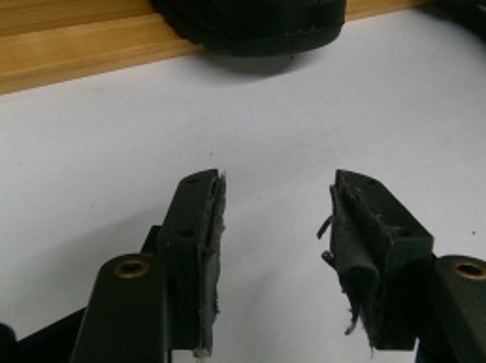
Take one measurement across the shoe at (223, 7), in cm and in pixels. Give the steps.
Real span ≈ 8.5 cm
Endpoints: (155, 7), (343, 7)
Span in the image = 343 − 155 = 188 px
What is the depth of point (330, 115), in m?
0.194
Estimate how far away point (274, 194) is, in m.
0.160
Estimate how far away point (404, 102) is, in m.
0.214
